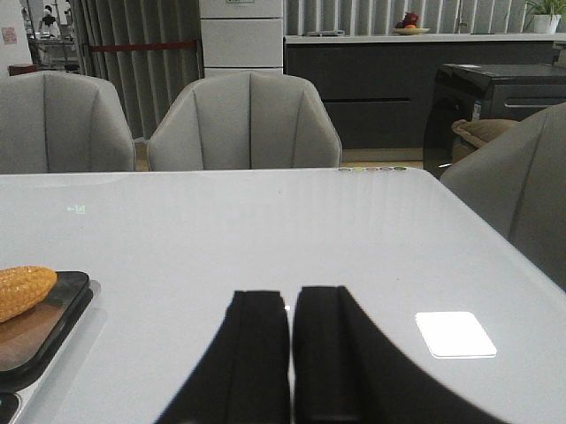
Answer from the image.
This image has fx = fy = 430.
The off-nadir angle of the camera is 67 degrees.
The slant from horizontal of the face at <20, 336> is 1 degree.
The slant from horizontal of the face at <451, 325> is 1 degree.
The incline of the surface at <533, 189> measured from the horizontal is 70 degrees.
